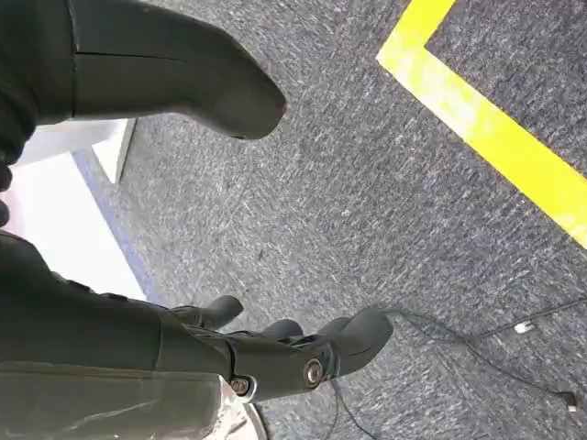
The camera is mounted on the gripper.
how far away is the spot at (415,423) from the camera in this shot 80.2 centimetres
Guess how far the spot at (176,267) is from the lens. 139.5 centimetres
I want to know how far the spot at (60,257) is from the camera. 172.7 centimetres
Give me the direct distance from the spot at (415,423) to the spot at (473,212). 45.3 centimetres
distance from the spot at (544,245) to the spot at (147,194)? 124.6 centimetres
